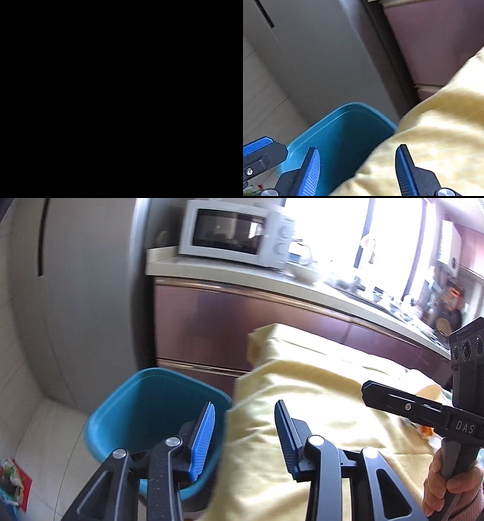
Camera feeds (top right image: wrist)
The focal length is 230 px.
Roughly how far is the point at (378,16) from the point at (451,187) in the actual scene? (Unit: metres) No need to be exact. 0.61 m
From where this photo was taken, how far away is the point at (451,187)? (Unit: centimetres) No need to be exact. 17 cm
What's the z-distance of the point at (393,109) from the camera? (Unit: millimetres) 810 mm
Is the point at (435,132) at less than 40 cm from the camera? yes
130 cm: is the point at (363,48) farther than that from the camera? no
